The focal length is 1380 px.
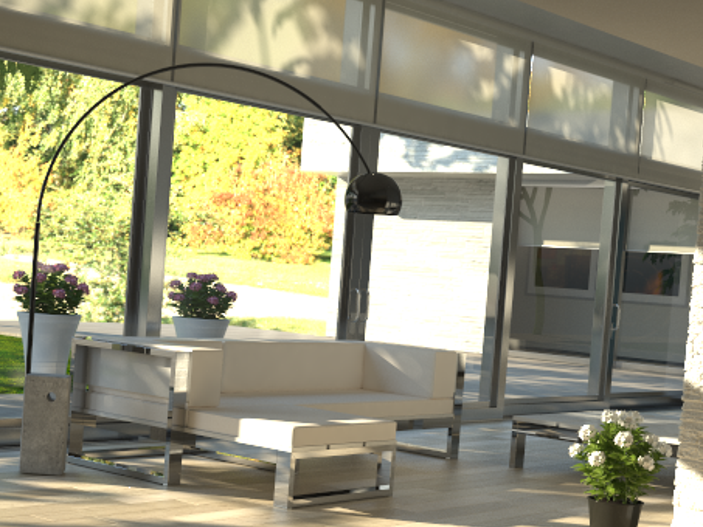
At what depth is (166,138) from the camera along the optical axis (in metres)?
7.97

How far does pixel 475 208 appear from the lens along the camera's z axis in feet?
34.5

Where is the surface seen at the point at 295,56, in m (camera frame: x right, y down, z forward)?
(-0.36, -1.30, 8.75)

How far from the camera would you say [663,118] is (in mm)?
12609

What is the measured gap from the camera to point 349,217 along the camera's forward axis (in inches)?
368

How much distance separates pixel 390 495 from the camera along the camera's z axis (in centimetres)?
666

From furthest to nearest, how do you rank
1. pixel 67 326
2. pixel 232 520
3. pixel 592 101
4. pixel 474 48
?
pixel 592 101
pixel 474 48
pixel 67 326
pixel 232 520

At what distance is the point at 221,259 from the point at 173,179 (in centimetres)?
63

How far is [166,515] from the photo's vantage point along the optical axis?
18.7 feet

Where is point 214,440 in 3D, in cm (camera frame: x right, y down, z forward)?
(-64, 83, 638)

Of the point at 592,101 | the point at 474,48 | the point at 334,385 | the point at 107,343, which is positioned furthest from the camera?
the point at 592,101

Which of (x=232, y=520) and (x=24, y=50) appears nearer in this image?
(x=232, y=520)

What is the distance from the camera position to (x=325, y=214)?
915 cm

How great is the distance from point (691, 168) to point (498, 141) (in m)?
3.27

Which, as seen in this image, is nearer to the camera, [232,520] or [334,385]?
[232,520]

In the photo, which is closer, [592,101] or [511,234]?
[511,234]

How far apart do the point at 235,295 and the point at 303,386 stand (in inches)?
34.7

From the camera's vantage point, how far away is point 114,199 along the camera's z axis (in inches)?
309

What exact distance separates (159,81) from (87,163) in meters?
0.63

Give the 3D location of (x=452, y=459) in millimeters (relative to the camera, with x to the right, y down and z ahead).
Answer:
(605, 1181, 8246)

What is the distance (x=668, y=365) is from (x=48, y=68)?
7.97 meters

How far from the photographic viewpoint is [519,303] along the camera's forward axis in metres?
11.2

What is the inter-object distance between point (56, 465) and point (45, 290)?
1334mm
